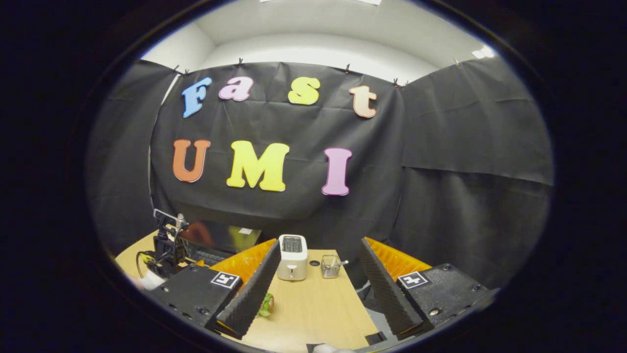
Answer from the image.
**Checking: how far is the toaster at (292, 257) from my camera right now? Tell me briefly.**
Around 507 millimeters.

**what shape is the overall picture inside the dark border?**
it's a rounded oval, like a fisheye view.

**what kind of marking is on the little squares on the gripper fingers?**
they have black and white blocky marker patterns on them.

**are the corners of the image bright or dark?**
the corners are dark, almost completely black.

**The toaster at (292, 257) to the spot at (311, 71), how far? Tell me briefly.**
approx 1197 millimeters

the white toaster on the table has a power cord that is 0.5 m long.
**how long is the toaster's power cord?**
the toaster's power cord is 0.5 m long.

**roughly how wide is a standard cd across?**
a standard cd is about 12 cm across.

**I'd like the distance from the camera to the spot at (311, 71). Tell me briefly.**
Approximately 827 millimeters.

